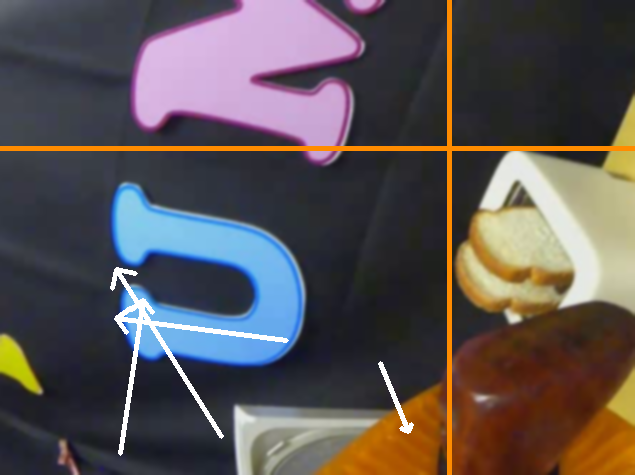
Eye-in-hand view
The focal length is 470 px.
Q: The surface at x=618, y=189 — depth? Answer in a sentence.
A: The camera sees the surface at x=618, y=189 at a depth of 35.6 cm.
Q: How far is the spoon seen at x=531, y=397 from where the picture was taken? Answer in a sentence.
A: Looking through the camera, the spoon seen at x=531, y=397 is about 7.0 cm away.
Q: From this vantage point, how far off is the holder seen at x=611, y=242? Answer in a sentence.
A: From the lens, the holder seen at x=611, y=242 is about 27.1 cm away.
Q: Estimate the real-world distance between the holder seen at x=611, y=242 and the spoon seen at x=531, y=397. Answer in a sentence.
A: The distance of the holder seen at x=611, y=242 from the spoon seen at x=531, y=397 is about 26.3 cm.
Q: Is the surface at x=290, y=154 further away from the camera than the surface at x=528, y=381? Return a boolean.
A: True
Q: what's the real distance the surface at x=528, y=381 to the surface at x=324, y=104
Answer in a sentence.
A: The real-world distance between the surface at x=528, y=381 and the surface at x=324, y=104 is approximately 51.8 cm.
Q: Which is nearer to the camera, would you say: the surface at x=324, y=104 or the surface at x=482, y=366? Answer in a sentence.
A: Of the two, the surface at x=324, y=104 and the surface at x=482, y=366, the one nearest the camera is the surface at x=482, y=366.
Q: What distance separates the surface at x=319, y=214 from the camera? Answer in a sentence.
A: The camera sees the surface at x=319, y=214 at a depth of 61.3 cm.
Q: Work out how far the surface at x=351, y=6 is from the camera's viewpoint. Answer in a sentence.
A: The surface at x=351, y=6 lies at roughly 48.1 cm from the camera.
